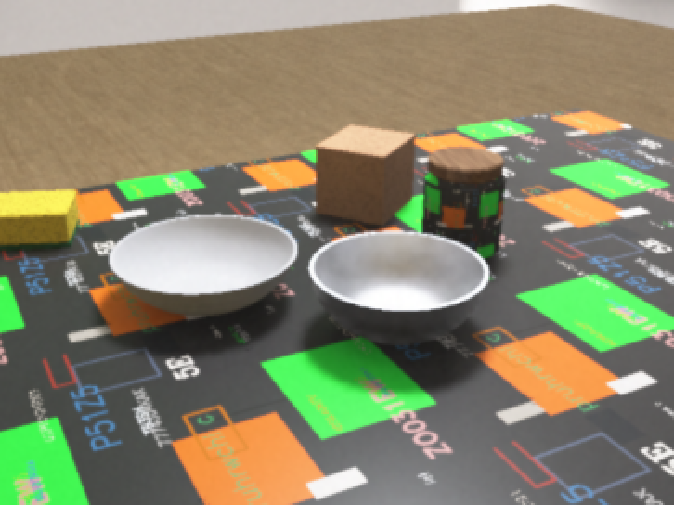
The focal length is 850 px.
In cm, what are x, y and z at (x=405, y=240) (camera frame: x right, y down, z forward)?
(6.3, -1.1, 79.2)

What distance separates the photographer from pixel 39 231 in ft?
2.879

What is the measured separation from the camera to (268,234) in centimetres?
83.3

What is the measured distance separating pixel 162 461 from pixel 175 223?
0.316 meters

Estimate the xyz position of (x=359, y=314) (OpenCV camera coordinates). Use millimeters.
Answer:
(17, 48, 670)

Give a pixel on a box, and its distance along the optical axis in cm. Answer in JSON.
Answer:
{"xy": [364, 173], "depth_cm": 93.0}

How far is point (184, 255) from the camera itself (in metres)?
0.839

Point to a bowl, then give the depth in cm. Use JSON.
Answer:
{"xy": [203, 262], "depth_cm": 83.9}

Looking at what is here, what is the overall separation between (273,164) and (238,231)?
0.301 metres

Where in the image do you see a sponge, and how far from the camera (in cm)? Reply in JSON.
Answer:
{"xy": [21, 221], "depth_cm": 87.1}

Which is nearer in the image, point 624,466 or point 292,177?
point 624,466

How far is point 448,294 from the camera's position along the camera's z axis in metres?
0.765

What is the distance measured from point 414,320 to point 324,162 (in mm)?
332

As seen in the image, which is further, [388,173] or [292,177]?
[292,177]

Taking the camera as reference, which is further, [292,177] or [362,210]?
[292,177]

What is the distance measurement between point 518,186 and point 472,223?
0.246 meters

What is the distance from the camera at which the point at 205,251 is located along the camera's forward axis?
846 mm

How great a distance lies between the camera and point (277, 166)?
3.696 ft

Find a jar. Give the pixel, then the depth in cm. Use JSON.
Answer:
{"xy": [465, 197], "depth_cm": 82.5}

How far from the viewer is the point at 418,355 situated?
70.3 centimetres

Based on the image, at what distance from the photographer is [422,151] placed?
1.184m
